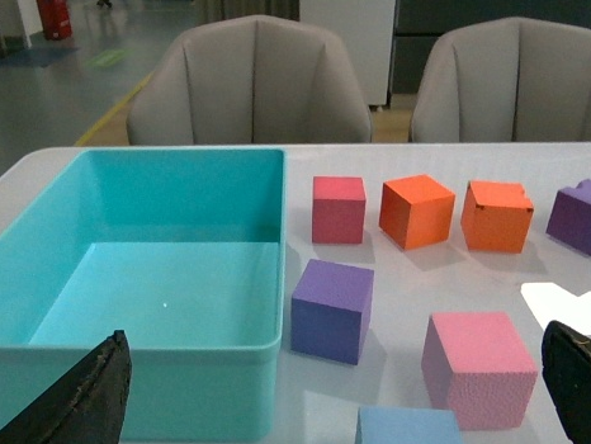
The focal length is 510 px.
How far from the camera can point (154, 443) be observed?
364mm

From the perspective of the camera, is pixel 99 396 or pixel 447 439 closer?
pixel 99 396

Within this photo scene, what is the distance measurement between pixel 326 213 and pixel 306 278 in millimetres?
154

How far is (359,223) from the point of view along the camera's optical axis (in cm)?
58.0

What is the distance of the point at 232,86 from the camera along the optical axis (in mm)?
1048

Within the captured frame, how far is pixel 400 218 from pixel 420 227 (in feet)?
0.080

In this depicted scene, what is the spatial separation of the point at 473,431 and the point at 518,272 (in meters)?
0.232

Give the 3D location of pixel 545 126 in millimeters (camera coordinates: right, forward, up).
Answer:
(522, 1069, 200)

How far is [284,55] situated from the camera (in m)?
1.023

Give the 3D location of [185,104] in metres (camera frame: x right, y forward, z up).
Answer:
(-0.225, 1.030, 0.241)

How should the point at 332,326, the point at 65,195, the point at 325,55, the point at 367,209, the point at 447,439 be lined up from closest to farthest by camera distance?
the point at 447,439 < the point at 332,326 < the point at 65,195 < the point at 367,209 < the point at 325,55

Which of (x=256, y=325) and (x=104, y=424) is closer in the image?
(x=104, y=424)

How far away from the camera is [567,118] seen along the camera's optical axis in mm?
1056

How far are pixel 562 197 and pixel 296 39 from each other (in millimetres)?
631

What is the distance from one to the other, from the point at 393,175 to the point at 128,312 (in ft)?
1.478

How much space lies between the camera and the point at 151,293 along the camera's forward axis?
20.17 inches

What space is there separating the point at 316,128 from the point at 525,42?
0.479 metres

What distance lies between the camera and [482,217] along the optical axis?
0.561 meters

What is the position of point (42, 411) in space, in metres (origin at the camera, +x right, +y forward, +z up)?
(-0.038, 0.075, -0.029)

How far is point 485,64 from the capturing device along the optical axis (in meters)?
1.037

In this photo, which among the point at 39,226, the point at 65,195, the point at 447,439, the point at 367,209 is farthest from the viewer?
the point at 367,209

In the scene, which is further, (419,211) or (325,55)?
(325,55)

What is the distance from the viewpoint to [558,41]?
1053mm
